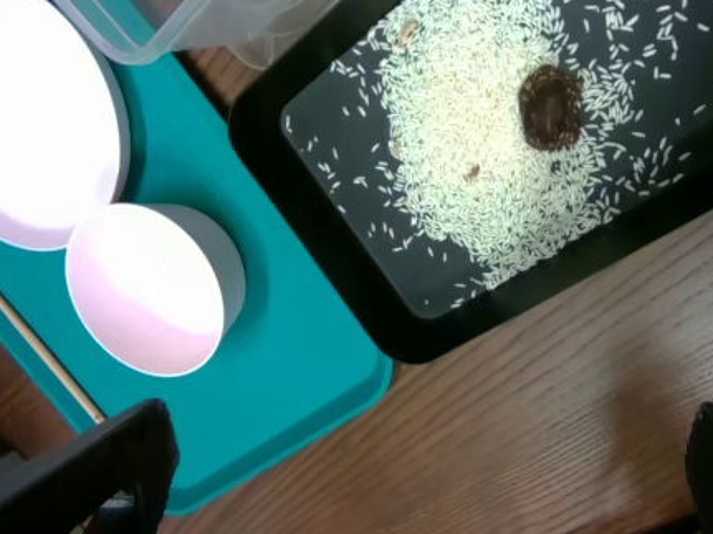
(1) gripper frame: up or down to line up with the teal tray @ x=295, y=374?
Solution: down
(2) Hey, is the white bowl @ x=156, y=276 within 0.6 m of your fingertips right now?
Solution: yes
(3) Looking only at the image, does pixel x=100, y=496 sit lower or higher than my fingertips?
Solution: lower
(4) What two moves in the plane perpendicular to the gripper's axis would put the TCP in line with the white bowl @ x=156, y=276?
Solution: 19.9 cm left; 11.8 cm down
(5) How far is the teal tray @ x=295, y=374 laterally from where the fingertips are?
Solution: 9.9 cm left
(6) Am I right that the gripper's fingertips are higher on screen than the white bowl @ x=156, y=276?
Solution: no
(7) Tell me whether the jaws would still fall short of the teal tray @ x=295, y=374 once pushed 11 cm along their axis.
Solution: yes
